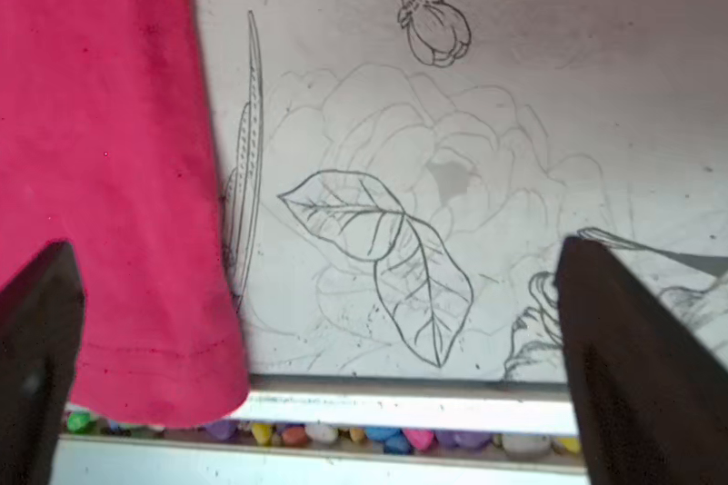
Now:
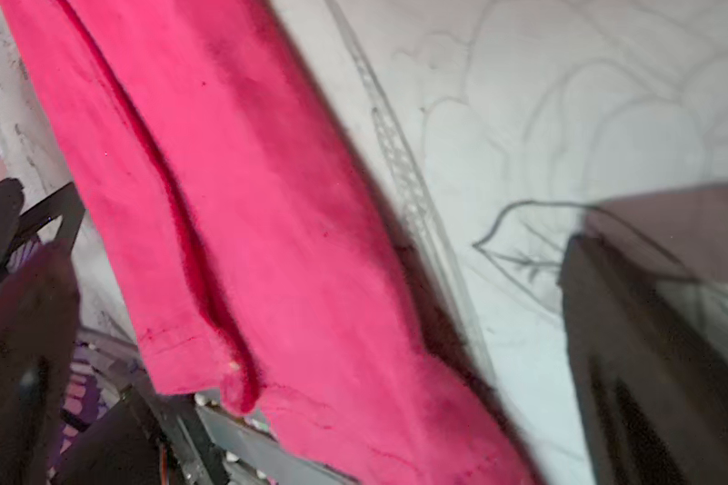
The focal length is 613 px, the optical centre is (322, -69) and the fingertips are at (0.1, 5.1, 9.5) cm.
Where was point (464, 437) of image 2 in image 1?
[225, 321]
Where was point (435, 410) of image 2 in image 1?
[213, 299]
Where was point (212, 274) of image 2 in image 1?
out of view
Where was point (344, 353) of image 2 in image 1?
[120, 278]
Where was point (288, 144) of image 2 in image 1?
[175, 110]
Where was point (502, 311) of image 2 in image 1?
[277, 239]
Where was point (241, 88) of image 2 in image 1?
[155, 63]
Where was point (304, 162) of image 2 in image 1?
[183, 124]
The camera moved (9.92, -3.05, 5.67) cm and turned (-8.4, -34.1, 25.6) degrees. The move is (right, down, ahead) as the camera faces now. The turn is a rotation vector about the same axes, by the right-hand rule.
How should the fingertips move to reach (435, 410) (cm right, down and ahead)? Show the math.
Same point in image 1: (213, 299)
Lens distortion: small
Corrected for the turn = (213, 299) rotated by (8.4, 34.1, -25.6) degrees = (749, 157)
Parallax in x = 749 - 435 = 314 px
Pixels from centre = 749 - 322 = 427 px
Depth = (focal length * move right - pixels from centre * move ahead) / parallax = (613 * 9.92 - 427 * 5.67) / 314 = (6080.96 - 2421.09) / 314 = 3659.87 / 314 = 11.7 cm
Right of the camera ~ 2.2 cm
Down from the camera ~ 8.6 cm
From the fingertips = (right, down, depth) - fingertips = (2.2, 8.6, 11.7) - (0.1, 5.1, 9.5) = (2.1, 3.5, 2.2) cm
Between the fingers? no
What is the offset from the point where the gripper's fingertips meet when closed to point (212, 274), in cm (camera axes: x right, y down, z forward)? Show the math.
Same point in image 1: out of view, so can't triangulate
Estimated depth ~ 21.4 cm
Right of the camera ~ -3.9 cm
Down from the camera ~ 11.2 cm
From the fingertips = (right, down, depth) - fingertips = (-3.9, 11.2, 21.4) - (0.1, 5.1, 9.5) = (-4.0, 6.1, 11.9) cm
Between the fingers? no
